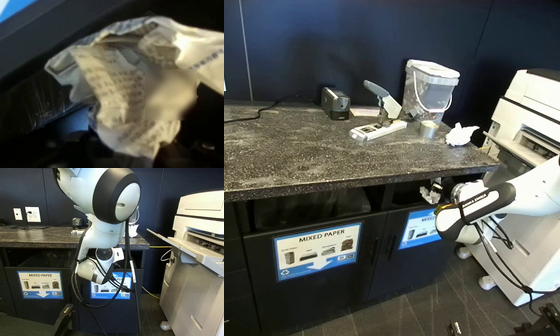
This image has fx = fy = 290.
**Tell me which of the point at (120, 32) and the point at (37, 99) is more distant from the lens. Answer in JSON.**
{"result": "point at (37, 99)"}

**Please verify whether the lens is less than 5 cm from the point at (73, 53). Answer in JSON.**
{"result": false}

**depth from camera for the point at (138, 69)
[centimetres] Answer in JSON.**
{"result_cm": 12.7}

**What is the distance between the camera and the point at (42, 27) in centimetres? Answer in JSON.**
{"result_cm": 12.8}

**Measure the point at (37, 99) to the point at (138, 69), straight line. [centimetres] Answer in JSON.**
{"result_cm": 43.0}

